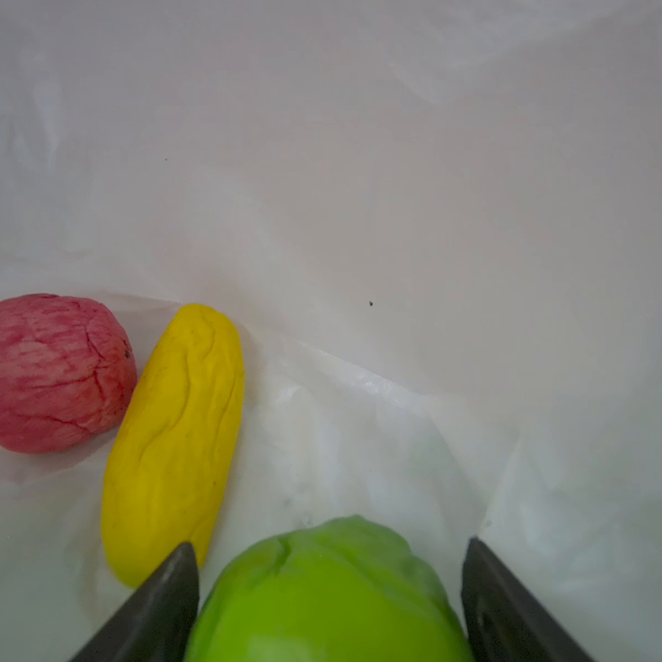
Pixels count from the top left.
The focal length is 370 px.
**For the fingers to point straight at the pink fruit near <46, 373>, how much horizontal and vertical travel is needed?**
Needs 12.3 cm to the left and 0.6 cm up to point at the pink fruit near <46, 373>.

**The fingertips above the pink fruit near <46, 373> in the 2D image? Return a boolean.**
False.

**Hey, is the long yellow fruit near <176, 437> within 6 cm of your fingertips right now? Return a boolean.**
False

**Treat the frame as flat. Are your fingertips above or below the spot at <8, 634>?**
In the frame, the fingertips are above the spot at <8, 634>.

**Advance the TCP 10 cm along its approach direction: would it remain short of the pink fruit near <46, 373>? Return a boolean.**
False

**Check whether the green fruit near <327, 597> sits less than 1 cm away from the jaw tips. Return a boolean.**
False

